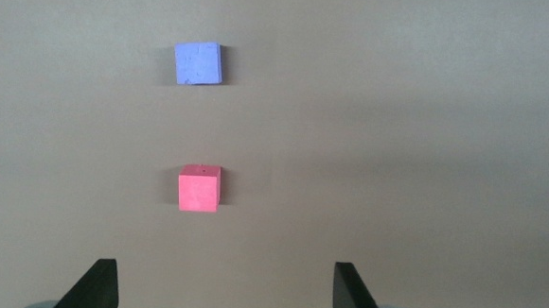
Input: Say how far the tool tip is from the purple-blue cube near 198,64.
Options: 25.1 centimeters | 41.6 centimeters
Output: 41.6 centimeters
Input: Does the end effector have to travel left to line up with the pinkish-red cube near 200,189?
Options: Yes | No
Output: Yes
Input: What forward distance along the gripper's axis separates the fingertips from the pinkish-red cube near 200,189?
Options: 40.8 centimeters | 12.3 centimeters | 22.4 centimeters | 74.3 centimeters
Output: 40.8 centimeters
